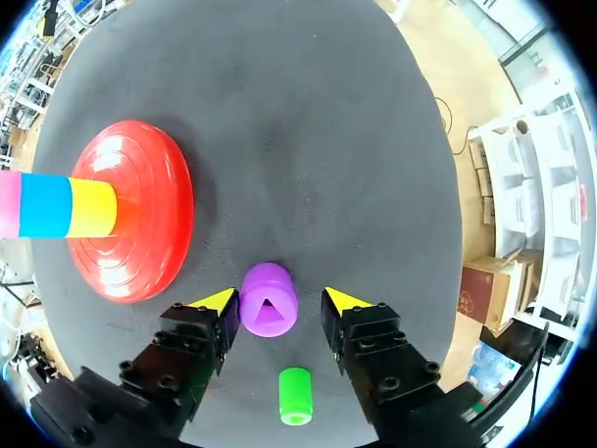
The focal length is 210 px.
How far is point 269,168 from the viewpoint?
5.85 inches

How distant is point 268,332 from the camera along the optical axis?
4.04 inches

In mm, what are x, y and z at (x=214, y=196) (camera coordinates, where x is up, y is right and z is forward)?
(21, -64, 148)

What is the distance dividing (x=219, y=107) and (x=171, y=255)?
0.126m

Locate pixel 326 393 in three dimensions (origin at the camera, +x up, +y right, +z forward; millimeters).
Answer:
(-171, 31, 156)

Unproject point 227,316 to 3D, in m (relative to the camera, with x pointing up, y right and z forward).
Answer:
(-0.044, -0.033, 0.088)

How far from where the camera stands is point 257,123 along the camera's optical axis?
14.7 cm

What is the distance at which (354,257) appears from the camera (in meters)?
0.152

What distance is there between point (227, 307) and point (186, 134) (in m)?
0.141

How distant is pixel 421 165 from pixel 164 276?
9.06 inches

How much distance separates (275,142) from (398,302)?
0.165 metres

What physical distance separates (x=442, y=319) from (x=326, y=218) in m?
0.162

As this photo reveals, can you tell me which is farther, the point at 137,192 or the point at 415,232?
the point at 415,232

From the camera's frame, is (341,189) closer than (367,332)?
No

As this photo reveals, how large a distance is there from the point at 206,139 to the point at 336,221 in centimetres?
12.1

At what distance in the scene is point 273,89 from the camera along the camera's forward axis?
0.146 metres

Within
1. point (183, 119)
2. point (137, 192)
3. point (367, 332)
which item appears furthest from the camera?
point (183, 119)

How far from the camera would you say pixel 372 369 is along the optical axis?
56 mm

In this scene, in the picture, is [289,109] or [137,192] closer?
[137,192]

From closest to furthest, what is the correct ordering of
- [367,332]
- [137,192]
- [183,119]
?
[367,332], [137,192], [183,119]

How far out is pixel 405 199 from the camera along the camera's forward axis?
0.152 m

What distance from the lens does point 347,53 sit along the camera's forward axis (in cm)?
14.6

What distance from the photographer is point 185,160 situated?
14.6cm
